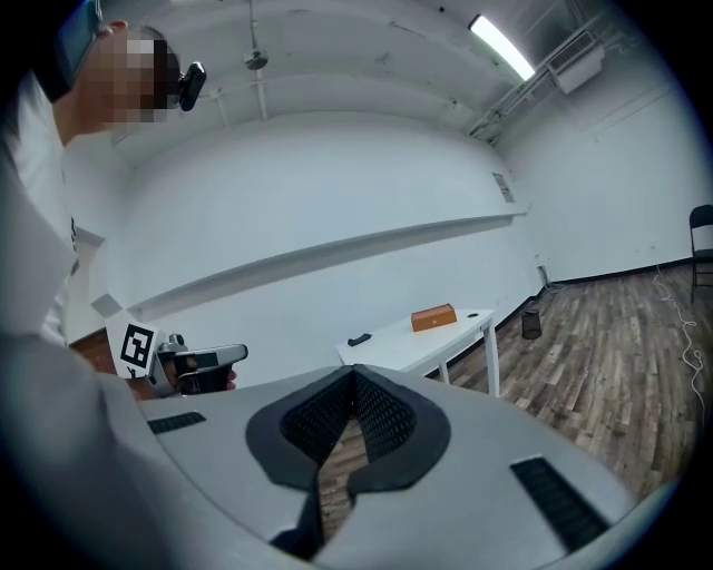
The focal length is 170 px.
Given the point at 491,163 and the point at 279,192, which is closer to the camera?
the point at 279,192

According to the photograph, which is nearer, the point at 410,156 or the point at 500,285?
the point at 410,156

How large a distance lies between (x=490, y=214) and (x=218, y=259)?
9.680 feet

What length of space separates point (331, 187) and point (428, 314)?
1213 mm

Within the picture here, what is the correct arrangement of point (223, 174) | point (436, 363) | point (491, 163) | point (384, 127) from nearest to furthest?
point (436, 363), point (223, 174), point (384, 127), point (491, 163)

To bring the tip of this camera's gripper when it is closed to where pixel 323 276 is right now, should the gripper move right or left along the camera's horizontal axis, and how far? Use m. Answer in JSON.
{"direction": "left", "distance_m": 0.252}

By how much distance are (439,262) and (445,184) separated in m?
0.917

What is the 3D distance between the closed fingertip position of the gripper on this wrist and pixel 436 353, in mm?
661

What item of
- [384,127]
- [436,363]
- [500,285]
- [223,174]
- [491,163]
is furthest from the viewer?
[491,163]

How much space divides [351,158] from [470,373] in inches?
91.12

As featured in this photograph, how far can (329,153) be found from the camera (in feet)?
4.357

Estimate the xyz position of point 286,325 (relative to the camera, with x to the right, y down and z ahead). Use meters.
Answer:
(-0.526, 0.329, 1.205)

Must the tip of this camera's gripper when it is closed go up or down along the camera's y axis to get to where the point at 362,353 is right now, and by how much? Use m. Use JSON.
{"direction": "down", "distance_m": 0.320}

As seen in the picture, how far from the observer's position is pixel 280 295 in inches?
48.09

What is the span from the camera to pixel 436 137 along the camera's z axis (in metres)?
1.757

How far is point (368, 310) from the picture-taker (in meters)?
1.378

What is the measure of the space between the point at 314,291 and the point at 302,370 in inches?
24.76

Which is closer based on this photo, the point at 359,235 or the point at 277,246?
the point at 277,246

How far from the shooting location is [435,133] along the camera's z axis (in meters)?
1.773

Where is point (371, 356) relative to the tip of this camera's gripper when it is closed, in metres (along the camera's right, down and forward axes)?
(0.081, 0.308, 0.667)

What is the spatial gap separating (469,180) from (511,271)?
4.744ft

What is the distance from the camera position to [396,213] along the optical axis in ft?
4.578

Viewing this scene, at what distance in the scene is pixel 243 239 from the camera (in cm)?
107.1

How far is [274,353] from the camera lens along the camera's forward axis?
1.152m

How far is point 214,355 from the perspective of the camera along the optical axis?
0.180 metres

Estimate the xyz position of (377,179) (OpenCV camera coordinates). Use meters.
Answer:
(0.192, -0.945, 1.404)

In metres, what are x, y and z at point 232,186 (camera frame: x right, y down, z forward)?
(-1.016, -0.788, 1.088)
